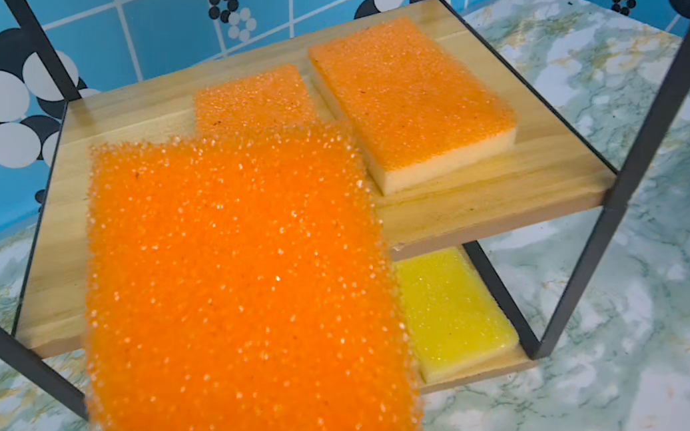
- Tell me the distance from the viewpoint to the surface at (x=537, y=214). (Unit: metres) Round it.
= 0.22
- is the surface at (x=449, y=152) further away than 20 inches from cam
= No.
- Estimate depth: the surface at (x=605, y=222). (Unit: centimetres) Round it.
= 24
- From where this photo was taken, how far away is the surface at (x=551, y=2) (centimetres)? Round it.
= 67
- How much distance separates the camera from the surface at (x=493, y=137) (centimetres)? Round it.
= 23
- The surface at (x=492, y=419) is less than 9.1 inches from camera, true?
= No.
